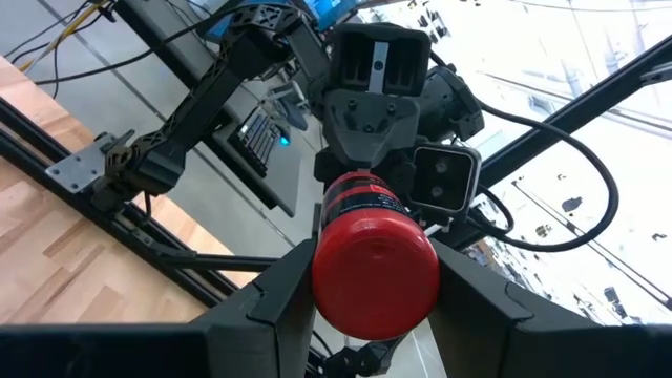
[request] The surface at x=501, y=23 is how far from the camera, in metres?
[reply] ~3.795 metres
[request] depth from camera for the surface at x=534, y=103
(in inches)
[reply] ~146.7 inches
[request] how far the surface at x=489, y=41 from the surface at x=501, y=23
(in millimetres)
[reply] ~211 millimetres
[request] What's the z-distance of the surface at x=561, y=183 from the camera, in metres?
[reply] ~3.228 metres
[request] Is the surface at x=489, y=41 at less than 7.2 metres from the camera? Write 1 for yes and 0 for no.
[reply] 1
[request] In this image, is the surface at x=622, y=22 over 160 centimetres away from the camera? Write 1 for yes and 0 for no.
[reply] 1
